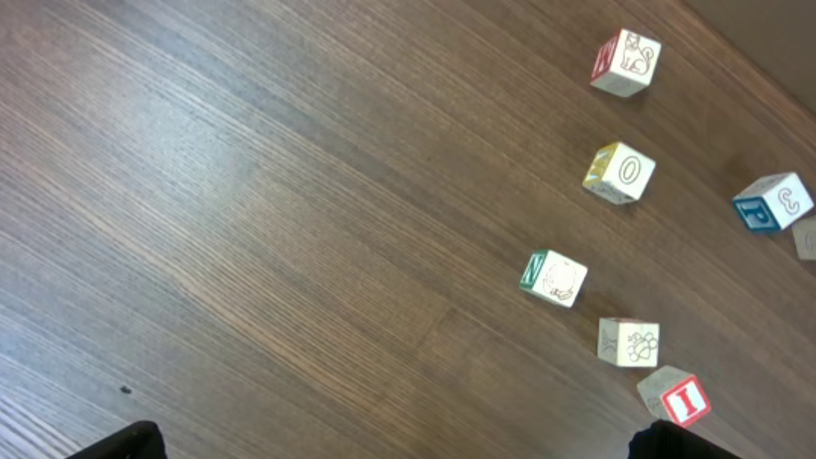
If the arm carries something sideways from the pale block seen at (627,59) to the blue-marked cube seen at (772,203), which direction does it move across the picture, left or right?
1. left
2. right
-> 2
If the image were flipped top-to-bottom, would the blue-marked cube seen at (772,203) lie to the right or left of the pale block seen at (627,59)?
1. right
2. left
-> 1
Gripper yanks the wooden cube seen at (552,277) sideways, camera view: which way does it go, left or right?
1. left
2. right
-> 1
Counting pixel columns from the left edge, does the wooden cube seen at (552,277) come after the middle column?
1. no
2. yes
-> 2
